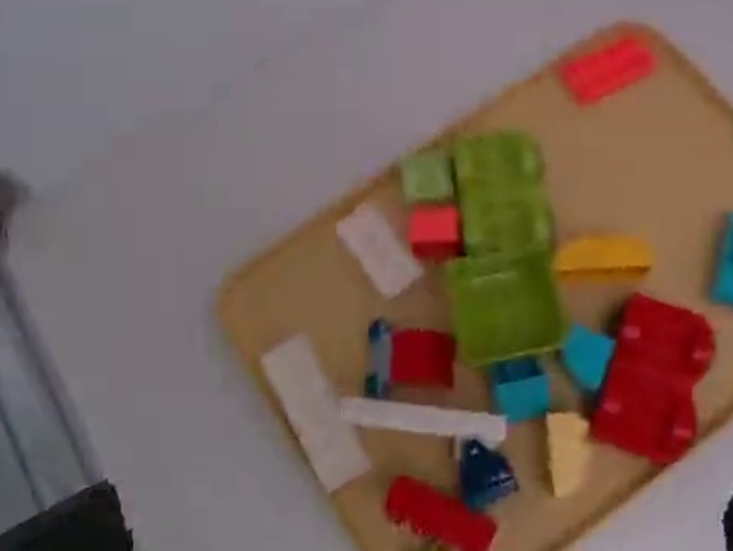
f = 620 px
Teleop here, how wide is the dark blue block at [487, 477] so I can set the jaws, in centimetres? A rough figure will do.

3

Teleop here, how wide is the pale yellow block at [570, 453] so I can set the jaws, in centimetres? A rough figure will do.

3

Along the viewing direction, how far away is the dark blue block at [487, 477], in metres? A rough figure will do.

0.36

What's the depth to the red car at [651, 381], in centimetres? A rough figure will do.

37

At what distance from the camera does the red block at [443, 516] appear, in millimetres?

354

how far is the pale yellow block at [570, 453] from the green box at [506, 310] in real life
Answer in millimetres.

92

